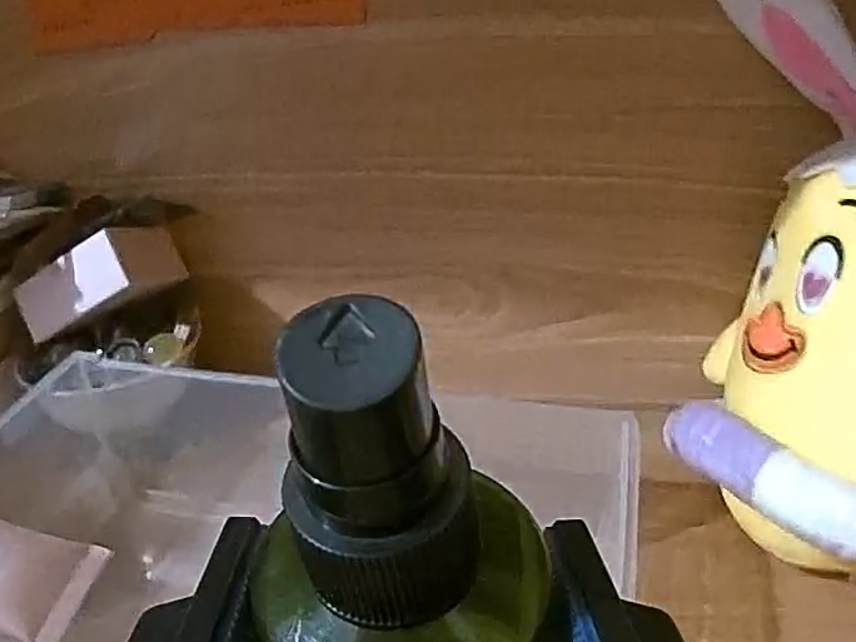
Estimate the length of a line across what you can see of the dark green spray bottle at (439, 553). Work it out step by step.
True span ~ 3.8 cm
Edges: (266, 536), (549, 565)
Span in pixels = sqrt((549 - 266)**2 + (565 - 536)**2) = 284 px
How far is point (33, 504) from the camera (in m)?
0.318
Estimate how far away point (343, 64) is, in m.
0.374
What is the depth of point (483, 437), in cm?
31.1
